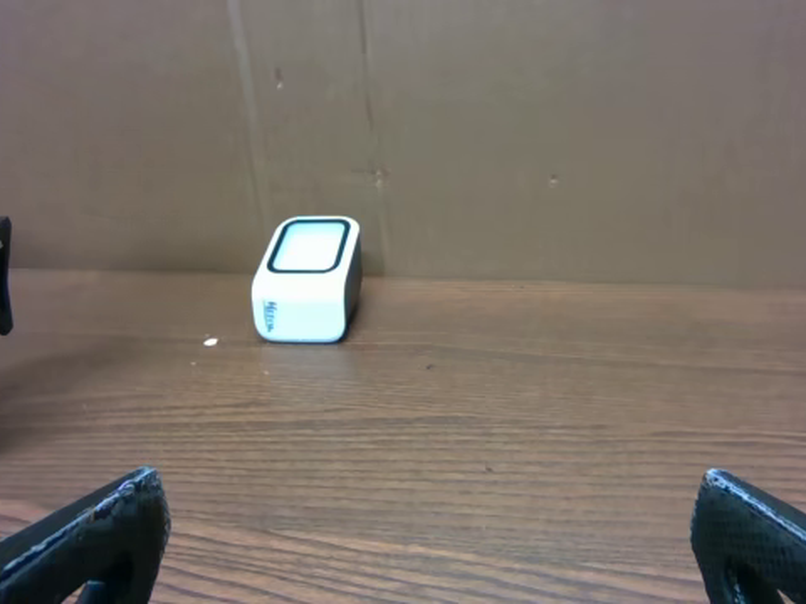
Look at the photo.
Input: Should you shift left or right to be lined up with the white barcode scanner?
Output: That's left.
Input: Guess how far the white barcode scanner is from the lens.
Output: Depth: 508 mm.
